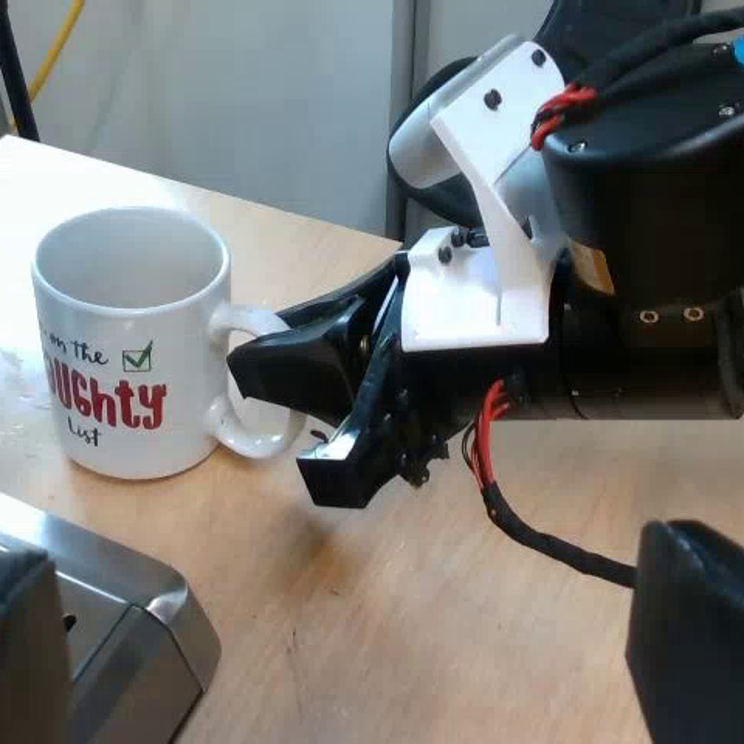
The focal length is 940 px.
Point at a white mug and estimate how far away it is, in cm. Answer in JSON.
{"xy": [129, 349], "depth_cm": 36.2}
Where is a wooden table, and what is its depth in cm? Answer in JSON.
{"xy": [433, 620], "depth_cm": 37.5}
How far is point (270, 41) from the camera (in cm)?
120.5
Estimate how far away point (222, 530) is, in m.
0.407
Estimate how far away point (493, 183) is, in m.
0.281
